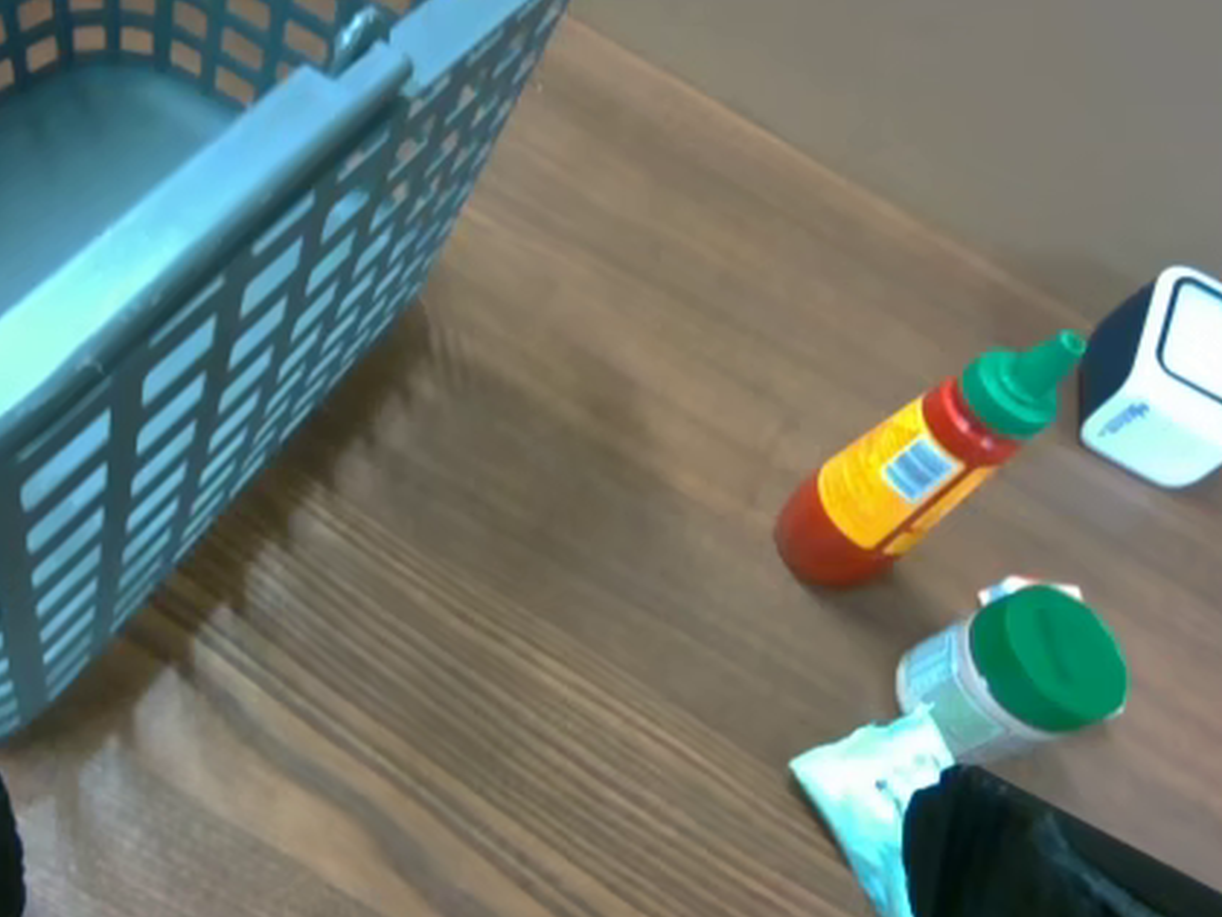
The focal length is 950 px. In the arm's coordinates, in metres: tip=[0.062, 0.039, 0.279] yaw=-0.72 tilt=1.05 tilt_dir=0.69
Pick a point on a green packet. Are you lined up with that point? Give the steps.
Green packet: pixel (859, 772)
Going straight down, the gripper lands: below the image
Gap right in the image ≈ 0.264 m
Gap up in the image ≈ 0.101 m
Image right, in the arm's axes = (cos(yaw), sin(yaw)) = (cos(-0.72), sin(-0.72)) = (0.752, -0.659)
Image up, in the arm's axes = (-sin(yaw), cos(yaw)) = (0.659, 0.752)
Move = gap right * image right + gap up * image up = 0.264 * (0.752, -0.659) + 0.101 * (0.659, 0.752) = (0.265, -0.098) m
Goal = tip + move = (0.062, 0.039) + (0.265, -0.098) = (0.327, -0.059) m
Distance to move = sqrt(0.265^2 + (-0.098)^2) = 0.283 m
Lined up (within 0.02 m)? 0.283 >= 0.02, so no
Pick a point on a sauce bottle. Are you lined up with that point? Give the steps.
Sauce bottle: pixel (903, 475)
Going straight down, the gripper lands: below the image
Gap right in the image ≈ 0.264 m
Gap up in the image ≈ 0.219 m
Image right, in the arm's axes = (cos(yaw), sin(yaw)) = (cos(-0.72), sin(-0.72)) = (0.752, -0.659)
Image up, in the arm's axes = (-sin(yaw), cos(yaw)) = (0.659, 0.752)
Move = gap right * image right + gap up * image up = 0.264 * (0.752, -0.659) + 0.219 * (0.659, 0.752) = (0.343, -0.009) m
Goal = tip + move = (0.062, 0.039) + (0.343, -0.009) = (0.405, 0.030) m
Distance to move = sqrt(0.343^2 + (-0.009)^2) = 0.343 m
Lined up (within 0.02 m)? 0.343 >= 0.02, so no
